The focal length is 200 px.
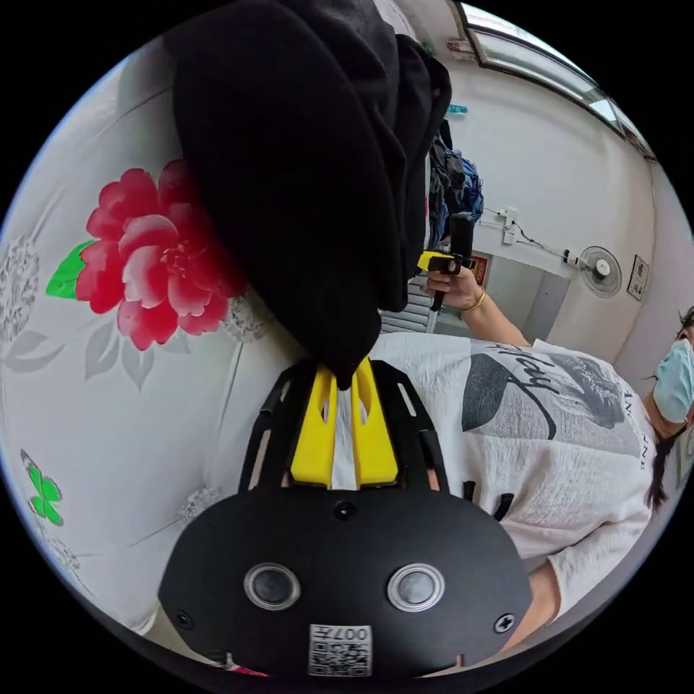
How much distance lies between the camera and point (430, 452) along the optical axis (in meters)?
0.069

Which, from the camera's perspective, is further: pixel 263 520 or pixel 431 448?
pixel 431 448

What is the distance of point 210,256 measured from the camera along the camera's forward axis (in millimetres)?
60

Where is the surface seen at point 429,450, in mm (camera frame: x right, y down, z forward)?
(30, 37, 70)

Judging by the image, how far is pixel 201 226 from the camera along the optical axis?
5.3 cm

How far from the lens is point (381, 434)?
0.075 m

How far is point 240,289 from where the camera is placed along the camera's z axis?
0.250 feet

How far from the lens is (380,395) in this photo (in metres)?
0.094

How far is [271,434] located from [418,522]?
5.9cm

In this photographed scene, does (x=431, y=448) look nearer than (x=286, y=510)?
No

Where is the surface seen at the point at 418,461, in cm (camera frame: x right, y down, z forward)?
(2.4, 3.8, 6.5)

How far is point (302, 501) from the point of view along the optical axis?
0.047m

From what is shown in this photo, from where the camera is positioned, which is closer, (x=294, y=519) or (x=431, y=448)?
(x=294, y=519)

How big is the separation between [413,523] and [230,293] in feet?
0.329

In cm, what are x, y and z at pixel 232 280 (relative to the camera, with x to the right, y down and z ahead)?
(-4.8, -3.0, 7.2)

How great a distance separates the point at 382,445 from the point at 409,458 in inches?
0.45

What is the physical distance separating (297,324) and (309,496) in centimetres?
6.0

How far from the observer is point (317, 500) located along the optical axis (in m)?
0.048

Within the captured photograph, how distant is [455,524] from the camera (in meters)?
0.040

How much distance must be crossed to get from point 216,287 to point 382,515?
0.308 ft
